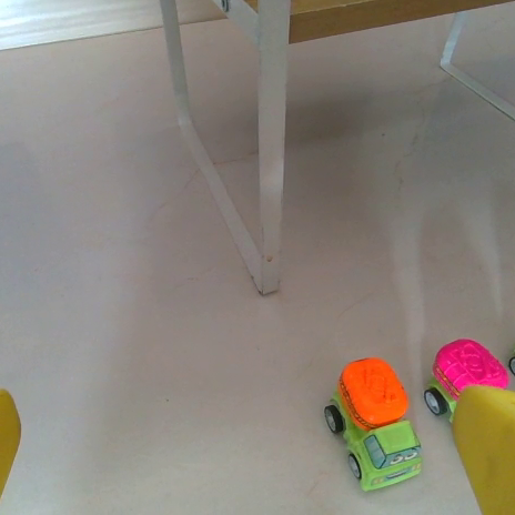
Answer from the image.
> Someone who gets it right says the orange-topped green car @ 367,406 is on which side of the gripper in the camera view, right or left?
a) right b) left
a
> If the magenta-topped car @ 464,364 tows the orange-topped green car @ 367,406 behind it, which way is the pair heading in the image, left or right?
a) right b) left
a
